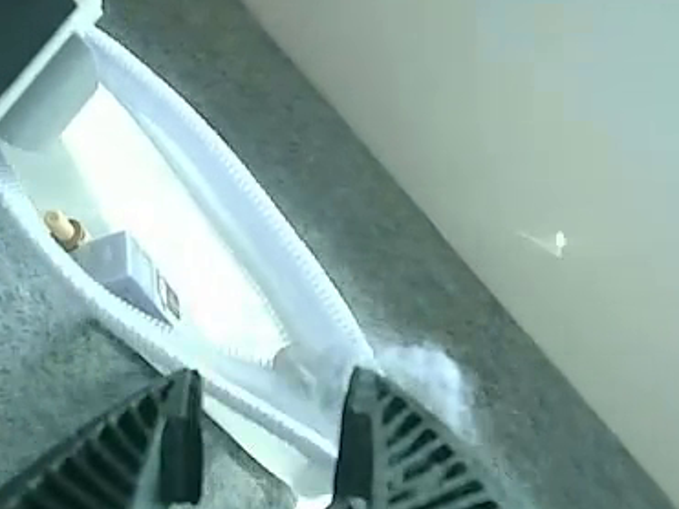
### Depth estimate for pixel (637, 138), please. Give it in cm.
About 46.8cm

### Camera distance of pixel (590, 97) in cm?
About 48.3cm

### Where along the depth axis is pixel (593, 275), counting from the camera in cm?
About 49.7cm

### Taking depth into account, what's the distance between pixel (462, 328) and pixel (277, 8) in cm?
About 30.7cm

